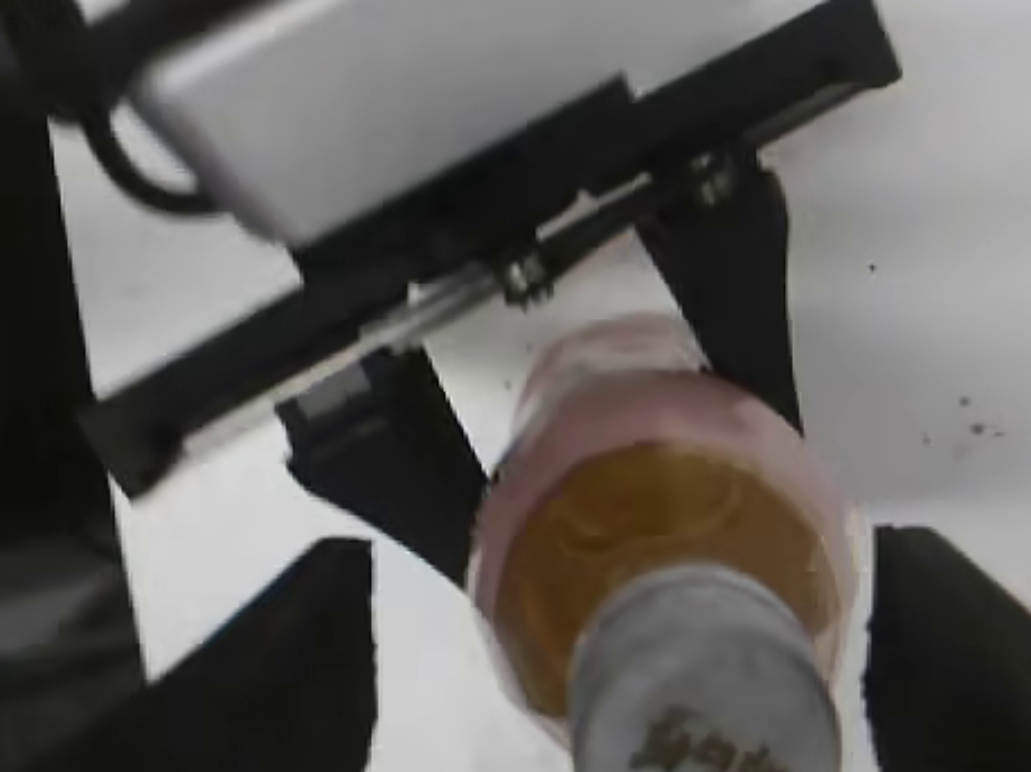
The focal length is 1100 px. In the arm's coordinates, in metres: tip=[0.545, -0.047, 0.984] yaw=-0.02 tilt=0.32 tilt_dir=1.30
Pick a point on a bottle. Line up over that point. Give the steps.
Bottle: at (667, 507)
Spot straight below the gripper: (629, 617)
Error right in the picture ≈ 0.008 m
Error up in the picture ≈ 0.007 m
Picture right, in the arm's axes = (cos(yaw), sin(yaw)) = (cos(-0.02), sin(-0.02)) = (1.000, -0.020)
Picture up, in the arm's axes = (-sin(yaw), cos(yaw)) = (0.020, 1.000)
Move = error right * picture right + error up * picture up = 0.008 * (1.000, -0.020) + 0.007 * (0.020, 1.000) = (0.008, 0.007) m
Goal = tip + move = (0.545, -0.047) + (0.008, 0.007) = (0.553, -0.040) m
Length of the move = sqrt(0.008^2 + 0.007^2) = 0.011 m
Lined up to begin with (within 0.02 m)? 0.011 < 0.02, so yes
